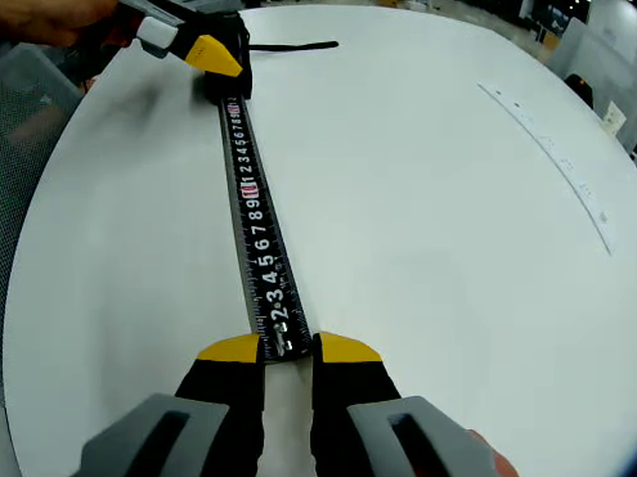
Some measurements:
**Question:** Teleop here, how wide is the tape measure near (274,302) so I can set the jaws?
(1) 0.048 m
(2) 0.006 m
(3) 0.024 m
(4) 0.012 m
**Answer:** 3

**Question:** If I'm looking through this camera, how far away is the tape measure near (274,302)?
(1) 0.121 m
(2) 0.239 m
**Answer:** 1

